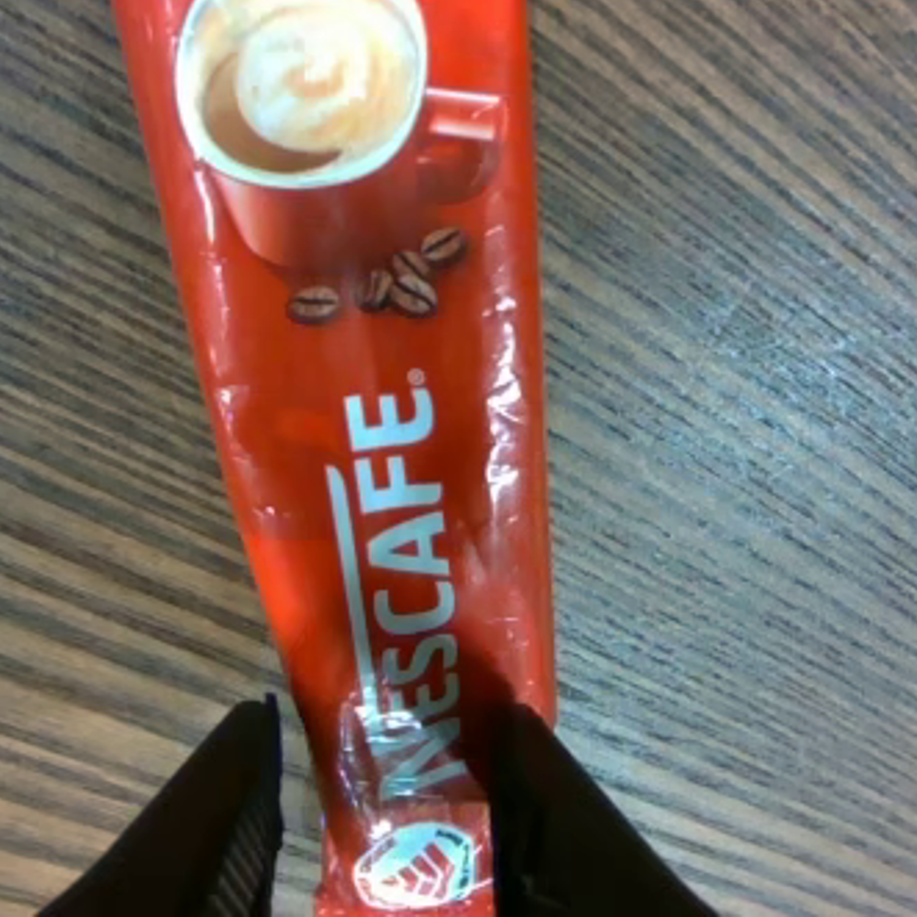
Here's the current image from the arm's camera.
Prompt: In the wrist-mounted camera's frame, is an up or a down shift needed to point at the packet at [322, 34]?
Options: up | down
Response: up

Prompt: Operator here: in the gripper camera, should I jog up or down to aim at the cup at [328, 220]?
Options: up | down
Response: up

Prompt: Tell me the sideways offset of the packet at [322, 34] relative to the end effector.
Response: Left 0.4 cm.

Prompt: How much left-right adjustment before the fingers are lined up with the cup at [328, 220]?
Response: Left 0.4 cm.

